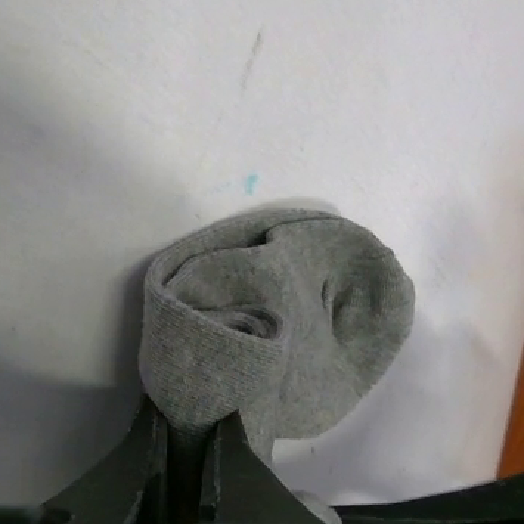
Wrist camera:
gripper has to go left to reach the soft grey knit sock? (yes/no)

no

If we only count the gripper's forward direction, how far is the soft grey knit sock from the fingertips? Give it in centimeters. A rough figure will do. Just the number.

3

